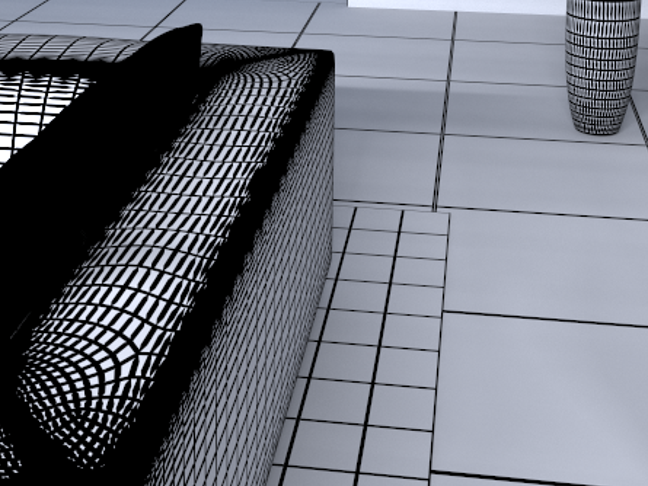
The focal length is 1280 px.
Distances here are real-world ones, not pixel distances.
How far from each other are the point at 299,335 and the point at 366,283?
0.60 metres

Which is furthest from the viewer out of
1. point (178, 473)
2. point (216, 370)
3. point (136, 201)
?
point (136, 201)

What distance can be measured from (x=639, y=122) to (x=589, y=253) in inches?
43.3

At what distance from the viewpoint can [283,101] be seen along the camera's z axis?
2.31 m

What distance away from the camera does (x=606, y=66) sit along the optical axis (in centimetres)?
378

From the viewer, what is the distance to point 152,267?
162 cm

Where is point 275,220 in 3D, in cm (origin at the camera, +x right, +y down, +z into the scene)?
(-7, -3, 197)

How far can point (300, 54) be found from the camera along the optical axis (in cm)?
262

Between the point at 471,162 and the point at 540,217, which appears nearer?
the point at 540,217

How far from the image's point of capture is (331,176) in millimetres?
2717

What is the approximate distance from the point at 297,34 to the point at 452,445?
118 inches

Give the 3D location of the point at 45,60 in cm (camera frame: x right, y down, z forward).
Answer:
(-56, -36, 256)

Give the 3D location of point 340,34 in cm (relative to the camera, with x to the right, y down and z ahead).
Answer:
(7, -82, 509)

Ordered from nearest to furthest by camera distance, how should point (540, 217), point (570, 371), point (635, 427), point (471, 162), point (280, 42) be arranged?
point (635, 427) → point (570, 371) → point (540, 217) → point (471, 162) → point (280, 42)

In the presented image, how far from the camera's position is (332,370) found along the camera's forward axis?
2.56 metres

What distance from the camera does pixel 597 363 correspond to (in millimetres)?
2622

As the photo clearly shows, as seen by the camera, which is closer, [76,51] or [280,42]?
[76,51]

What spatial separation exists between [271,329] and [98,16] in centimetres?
359

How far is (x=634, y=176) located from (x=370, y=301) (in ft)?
3.66

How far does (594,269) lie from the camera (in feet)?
9.93

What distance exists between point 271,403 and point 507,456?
48 centimetres

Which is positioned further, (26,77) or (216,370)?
(26,77)

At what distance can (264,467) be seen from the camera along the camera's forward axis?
2.02 meters
